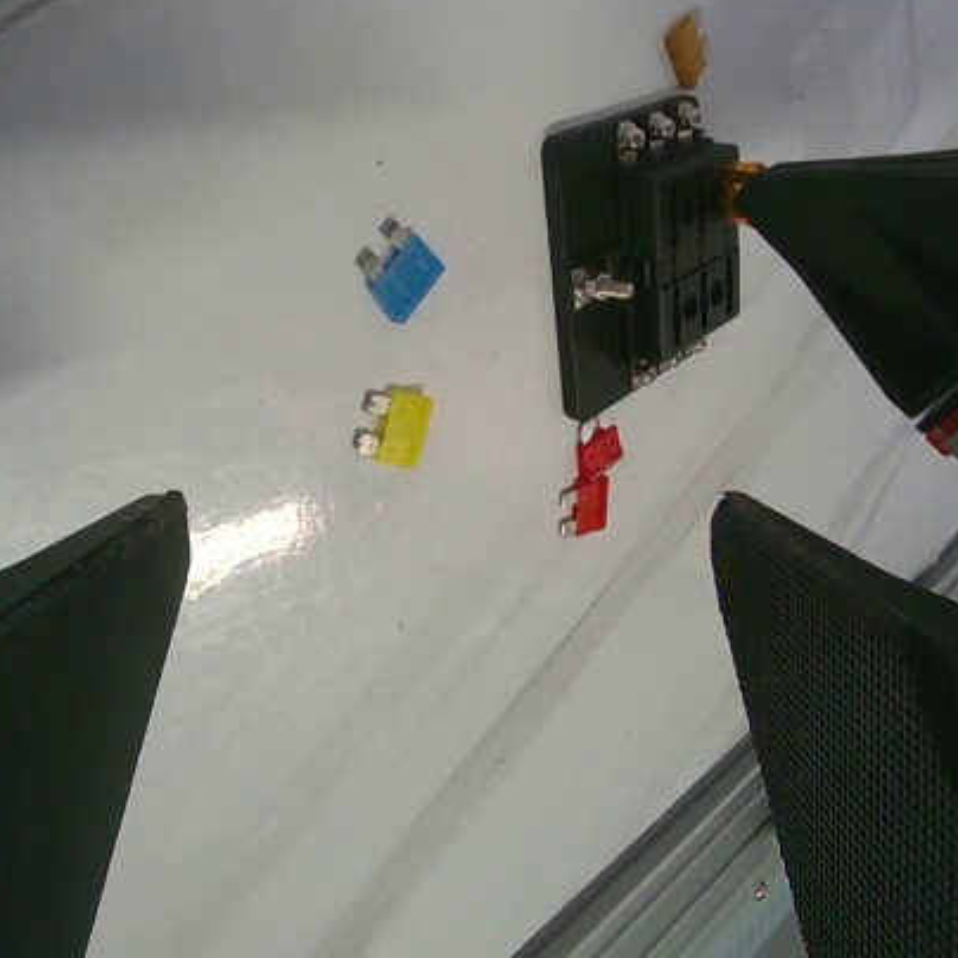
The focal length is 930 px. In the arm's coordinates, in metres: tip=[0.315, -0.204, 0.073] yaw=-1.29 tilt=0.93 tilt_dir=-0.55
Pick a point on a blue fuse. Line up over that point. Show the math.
Blue fuse: pixel (409, 271)
Going straight down, the gripper lands at: (200, 412)
Offset right in the image: about 0.056 m
Offset up in the image: about 0.022 m
Image right, in the arm's axes = (cos(yaw), sin(yaw)) = (cos(-1.29), sin(-1.29)) = (0.277, -0.961)
Image up, in the arm's axes = (-sin(yaw), cos(yaw)) = (0.961, 0.277)
Move = offset right * image right + offset up * image up = 0.056 * (0.277, -0.961) + 0.022 * (0.961, 0.277) = (0.037, -0.048) m
New position = tip + move = (0.315, -0.204) + (0.037, -0.048) = (0.352, -0.252) m
Distance to move = sqrt(0.037^2 + (-0.048)^2) = 0.061 m
Lined up before moving (within 0.02 m)? 0.061 >= 0.02, so no
